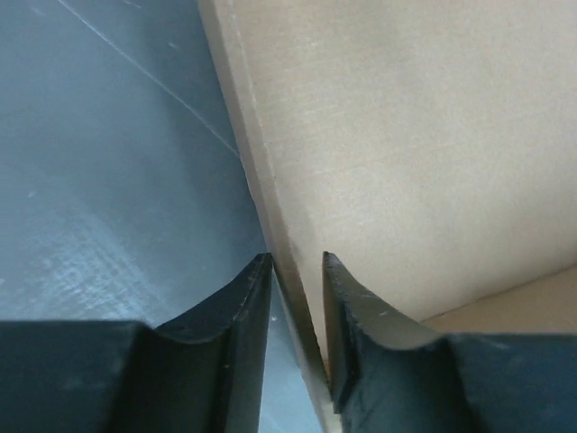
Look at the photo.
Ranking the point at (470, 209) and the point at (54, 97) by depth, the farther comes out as the point at (470, 209).
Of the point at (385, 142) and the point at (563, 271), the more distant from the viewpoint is the point at (563, 271).
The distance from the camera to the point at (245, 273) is 4.7 inches.
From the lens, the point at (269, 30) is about 5.7 inches away.
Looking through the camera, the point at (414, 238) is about 7.2 inches away.
